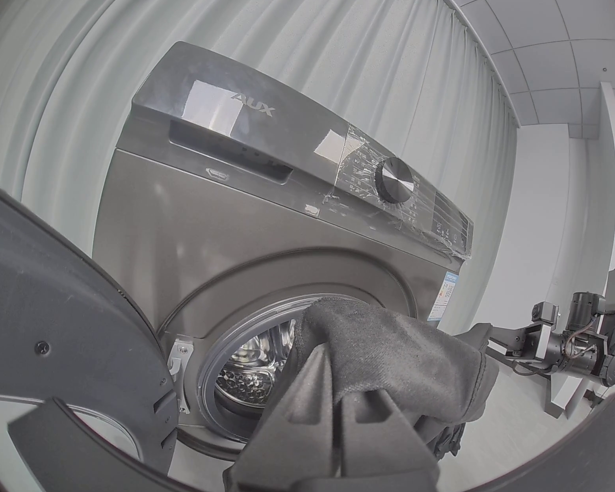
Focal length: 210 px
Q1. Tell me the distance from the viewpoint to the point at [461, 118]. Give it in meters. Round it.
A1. 1.03

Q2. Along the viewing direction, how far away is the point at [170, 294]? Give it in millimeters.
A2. 187

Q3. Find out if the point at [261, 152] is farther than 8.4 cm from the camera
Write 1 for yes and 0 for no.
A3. 1

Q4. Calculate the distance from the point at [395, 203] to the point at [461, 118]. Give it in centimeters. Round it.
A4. 150

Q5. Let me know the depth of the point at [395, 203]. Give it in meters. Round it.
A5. 0.25

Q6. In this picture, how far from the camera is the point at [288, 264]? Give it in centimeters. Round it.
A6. 23

